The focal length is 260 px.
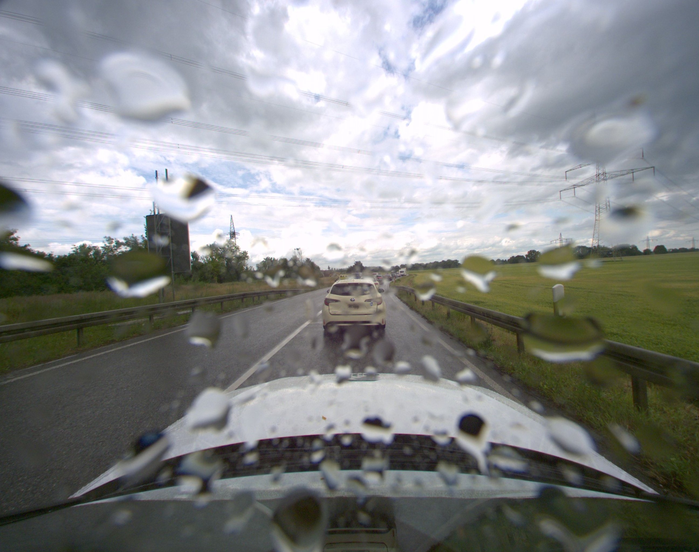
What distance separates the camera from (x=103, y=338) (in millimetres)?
6894

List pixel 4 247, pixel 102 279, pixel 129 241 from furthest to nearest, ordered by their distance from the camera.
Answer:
pixel 129 241
pixel 102 279
pixel 4 247

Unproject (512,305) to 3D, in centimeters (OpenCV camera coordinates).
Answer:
(998, 195, 1654)

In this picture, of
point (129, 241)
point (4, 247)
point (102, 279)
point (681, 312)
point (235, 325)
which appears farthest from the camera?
point (129, 241)

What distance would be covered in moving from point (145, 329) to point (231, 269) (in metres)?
72.4

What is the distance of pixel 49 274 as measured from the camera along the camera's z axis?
37.2m

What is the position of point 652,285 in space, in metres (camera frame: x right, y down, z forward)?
(27.26, 0.98, 23.91)

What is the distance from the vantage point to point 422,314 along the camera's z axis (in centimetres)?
971

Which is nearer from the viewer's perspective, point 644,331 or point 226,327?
point 226,327

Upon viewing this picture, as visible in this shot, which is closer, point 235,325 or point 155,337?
point 155,337

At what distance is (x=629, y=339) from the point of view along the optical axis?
833 cm

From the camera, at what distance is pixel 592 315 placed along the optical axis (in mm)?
12979

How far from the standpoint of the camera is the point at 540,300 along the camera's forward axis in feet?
61.0

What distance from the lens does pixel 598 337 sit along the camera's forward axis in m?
7.86

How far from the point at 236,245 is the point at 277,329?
76.8m

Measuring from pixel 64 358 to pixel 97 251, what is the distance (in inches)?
2279

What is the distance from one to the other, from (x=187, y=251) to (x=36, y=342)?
17.1 feet

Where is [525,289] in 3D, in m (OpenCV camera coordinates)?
(17.96, 1.53, 27.42)

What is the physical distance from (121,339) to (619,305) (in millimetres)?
22186

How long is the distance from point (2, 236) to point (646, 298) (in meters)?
33.2

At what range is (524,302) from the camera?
18.3 metres

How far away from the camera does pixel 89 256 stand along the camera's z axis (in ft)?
150

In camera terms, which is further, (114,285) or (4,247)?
(114,285)
